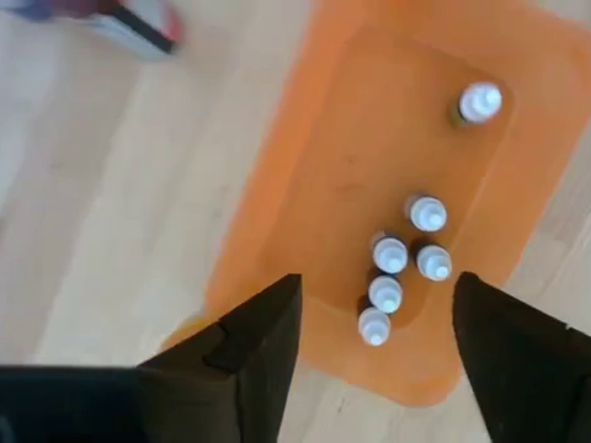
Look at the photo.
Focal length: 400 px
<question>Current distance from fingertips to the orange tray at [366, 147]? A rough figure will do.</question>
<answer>14 centimeters</answer>
